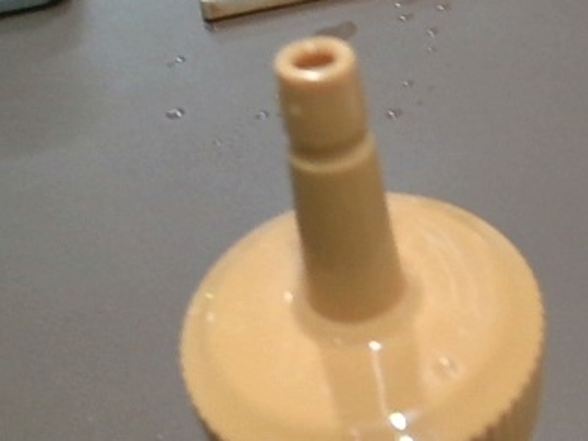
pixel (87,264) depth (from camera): 14.3 inches
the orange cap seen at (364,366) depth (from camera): 3.6 inches
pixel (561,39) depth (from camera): 17.2 inches
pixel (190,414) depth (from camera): 11.3 inches
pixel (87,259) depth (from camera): 14.4 inches
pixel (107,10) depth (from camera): 22.5 inches
